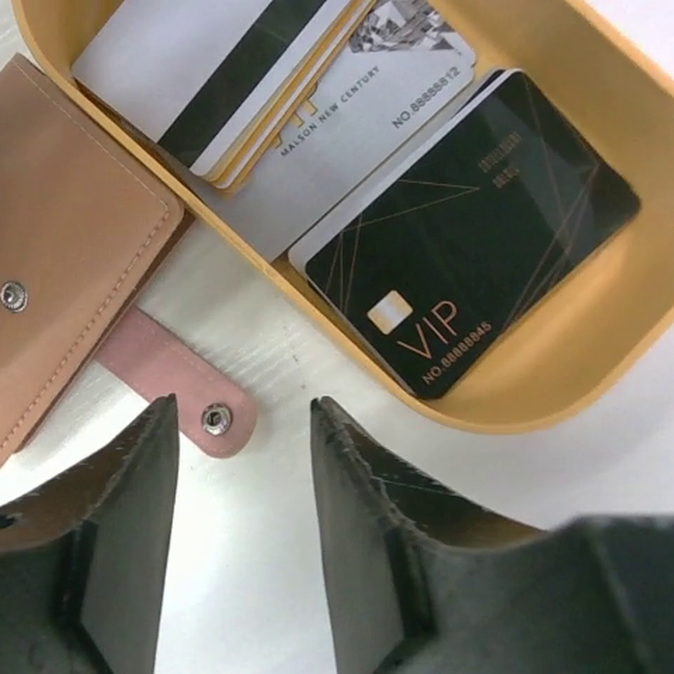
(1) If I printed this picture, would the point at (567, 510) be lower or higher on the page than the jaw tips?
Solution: lower
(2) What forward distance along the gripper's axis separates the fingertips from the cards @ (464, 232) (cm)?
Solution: ~5.4 cm
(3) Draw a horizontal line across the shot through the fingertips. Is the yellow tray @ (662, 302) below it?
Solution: no
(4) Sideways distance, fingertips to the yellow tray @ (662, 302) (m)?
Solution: right: 0.104 m
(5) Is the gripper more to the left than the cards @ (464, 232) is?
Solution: yes
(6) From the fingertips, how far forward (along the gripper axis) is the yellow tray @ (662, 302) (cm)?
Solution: ~2.0 cm
